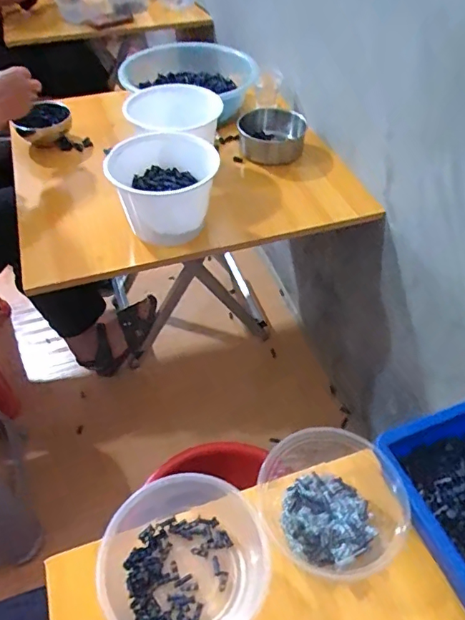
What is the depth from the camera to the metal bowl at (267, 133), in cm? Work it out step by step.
Edges: (237, 127), (307, 127)
True span across the line of sight ≈ 14.2 cm
Apparent span = 307 - 237 = 70 px
Focal length ≈ 480 px
Depth = focal length · true span / apparent span = 480 · 14.2 / 70 = 97.4 cm
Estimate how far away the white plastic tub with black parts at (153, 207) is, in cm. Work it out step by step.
Edges: (103, 167), (219, 167)
True span across the line of sight ≈ 19.1 cm
Apparent span = 219 - 103 = 116 px
Depth = focal length · true span / apparent span = 480 · 19.1 / 116 = 79.0 cm
